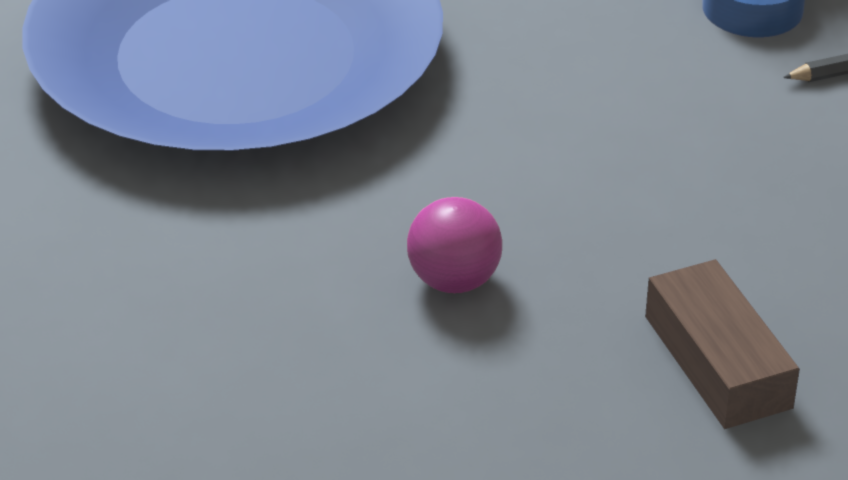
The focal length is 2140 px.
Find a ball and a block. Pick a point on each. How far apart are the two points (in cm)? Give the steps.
Ball: pixel (454, 245), depth ≈ 86.6 cm
Block: pixel (721, 344), depth ≈ 83.6 cm
Difference in the image plane ≈ 11.1 cm
Depth difference = 86.6 - 83.6 = 3.0 cm
Total distance = √(difference in the image plane² + depth difference²) = √(11.1² + 3.0²) = 11.5 cm
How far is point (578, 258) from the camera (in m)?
0.910
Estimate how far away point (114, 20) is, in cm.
103.2
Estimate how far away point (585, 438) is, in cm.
82.9
